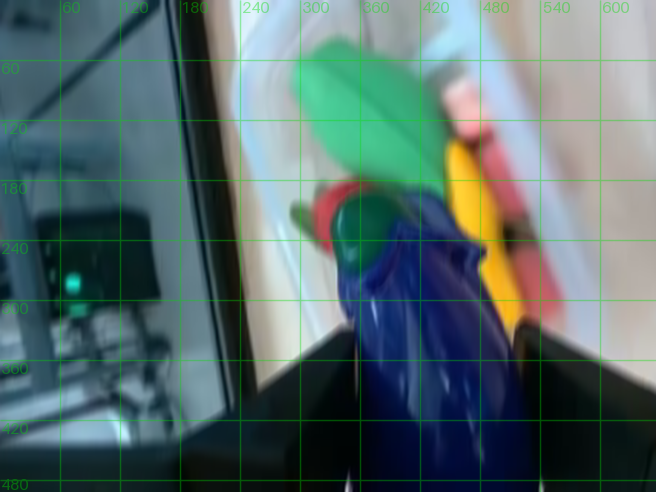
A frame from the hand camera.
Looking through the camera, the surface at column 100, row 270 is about 8 feet away.
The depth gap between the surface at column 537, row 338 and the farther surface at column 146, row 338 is 9 feet.
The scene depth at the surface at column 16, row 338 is 8 feet.
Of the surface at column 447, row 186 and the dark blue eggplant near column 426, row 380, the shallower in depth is the dark blue eggplant near column 426, row 380.
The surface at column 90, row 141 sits 10 feet from the camera.
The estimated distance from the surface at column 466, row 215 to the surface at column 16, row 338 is 9 feet.
